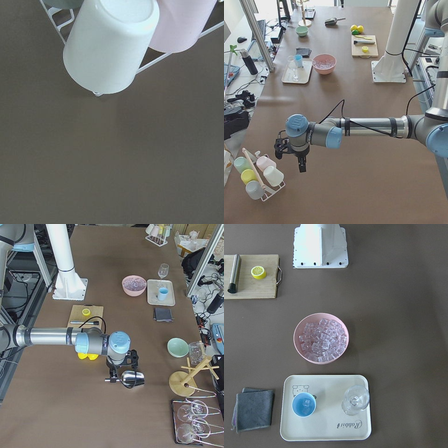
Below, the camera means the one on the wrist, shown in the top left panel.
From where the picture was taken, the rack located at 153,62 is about 35.0 centimetres away.
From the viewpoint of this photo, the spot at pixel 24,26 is 36.9 centimetres away.
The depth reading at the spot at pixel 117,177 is 33.7 centimetres.
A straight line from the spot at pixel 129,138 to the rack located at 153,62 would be 10.3 centimetres long.
